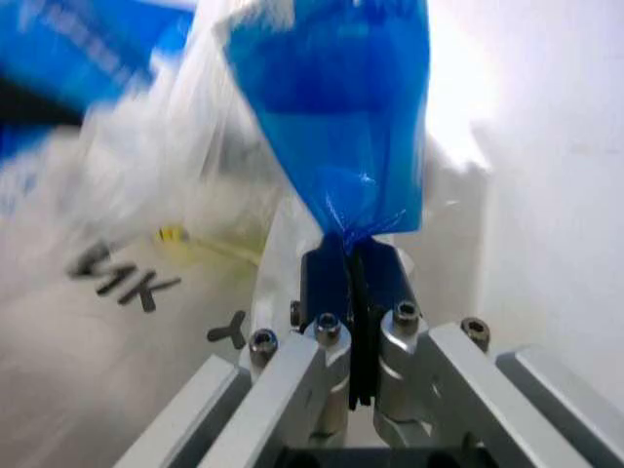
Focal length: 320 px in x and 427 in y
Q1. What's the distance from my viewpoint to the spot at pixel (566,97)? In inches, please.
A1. I'd say 8.5in.

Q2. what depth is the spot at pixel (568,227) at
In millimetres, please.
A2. 230mm.

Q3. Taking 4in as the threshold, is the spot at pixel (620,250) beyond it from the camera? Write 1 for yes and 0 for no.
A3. 1

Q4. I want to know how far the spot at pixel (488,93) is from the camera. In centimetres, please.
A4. About 23.2cm from the camera.

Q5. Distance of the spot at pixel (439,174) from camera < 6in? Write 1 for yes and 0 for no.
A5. 0

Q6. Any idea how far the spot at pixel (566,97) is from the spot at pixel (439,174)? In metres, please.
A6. Roughly 0.094m.

